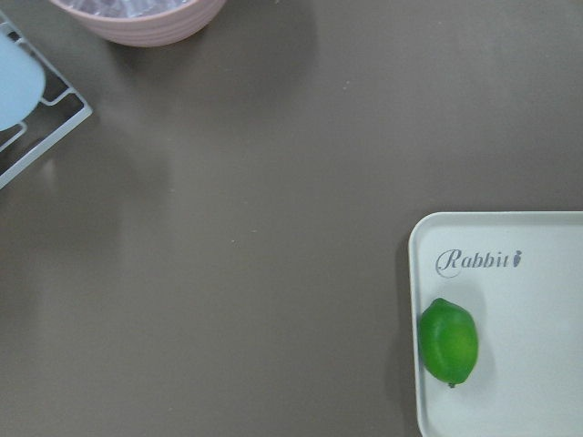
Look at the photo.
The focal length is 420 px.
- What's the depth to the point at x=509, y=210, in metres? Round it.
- 0.43 metres
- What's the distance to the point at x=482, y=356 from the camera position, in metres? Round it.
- 0.40 metres
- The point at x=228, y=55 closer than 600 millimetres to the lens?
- yes
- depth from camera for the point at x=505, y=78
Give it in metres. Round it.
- 0.45 metres
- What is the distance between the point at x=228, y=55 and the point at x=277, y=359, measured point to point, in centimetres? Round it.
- 31 centimetres
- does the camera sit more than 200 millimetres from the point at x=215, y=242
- yes
